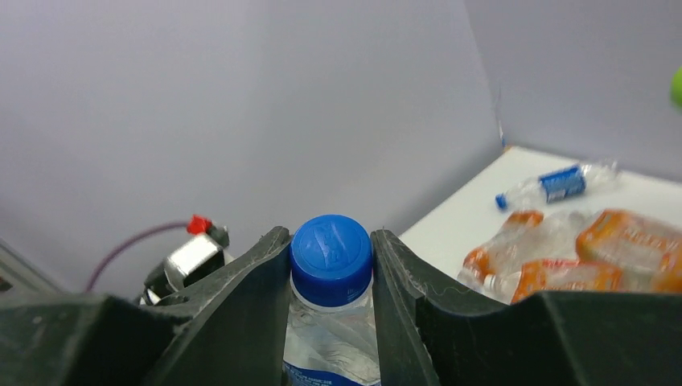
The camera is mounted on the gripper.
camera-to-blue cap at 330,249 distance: 11.6 cm
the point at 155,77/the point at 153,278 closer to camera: the point at 153,278
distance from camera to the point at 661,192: 64.6 cm
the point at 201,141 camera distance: 65.2 cm
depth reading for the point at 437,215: 87.6 cm
